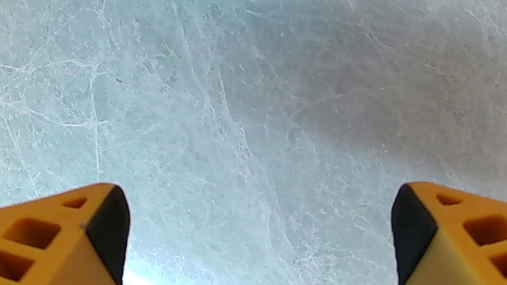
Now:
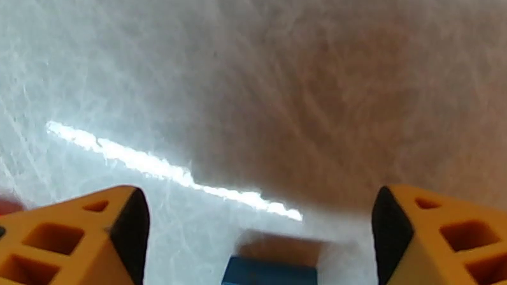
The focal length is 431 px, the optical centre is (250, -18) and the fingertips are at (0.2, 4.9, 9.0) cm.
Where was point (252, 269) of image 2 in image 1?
out of view
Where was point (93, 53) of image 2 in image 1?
[189, 256]
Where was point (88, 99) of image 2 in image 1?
[182, 279]
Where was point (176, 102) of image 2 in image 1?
out of view
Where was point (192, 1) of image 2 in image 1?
[255, 238]
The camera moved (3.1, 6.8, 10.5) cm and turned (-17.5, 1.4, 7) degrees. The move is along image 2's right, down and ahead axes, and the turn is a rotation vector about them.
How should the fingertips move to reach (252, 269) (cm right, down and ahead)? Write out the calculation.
In image 1: out of view, so can't triangulate
Depth by eye ~ 12.5 cm
Right of the camera ~ 0.1 cm
Down from the camera ~ 10.1 cm
Offset = (right, down, depth) - fingertips = (0.1, 10.1, 12.5) - (0.2, 4.9, 9.0) = (-0.1, 5.2, 3.5) cm
Between the fingers? no
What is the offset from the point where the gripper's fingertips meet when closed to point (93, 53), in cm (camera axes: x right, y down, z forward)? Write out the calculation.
In image 1: (189, 256)
Lens distortion: small
Corrected for the turn = (189, 256) rotated by (17.5, -1.4, -7) degrees = (209, 103)
Parallax in x = 209 - 93 = 116 px
Pixels from centre = 209 - 250 = -41 px
Depth = (focal length * move right - pixels from centre * move ahead) / parallax = (431 * 3.1 - (-41) * 10.5) / 116 = (1336.1 - (-430.5)) / 116 = 1766.6 / 116 = 15.2 cm
Right of the camera ~ -5.9 cm
Down from the camera ~ 2.7 cm
Offset = (right, down, depth) - fingertips = (-5.9, 2.7, 15.2) - (0.2, 4.9, 9.0) = (-6.1, -2.2, 6.2) cm
Between the fingers? no
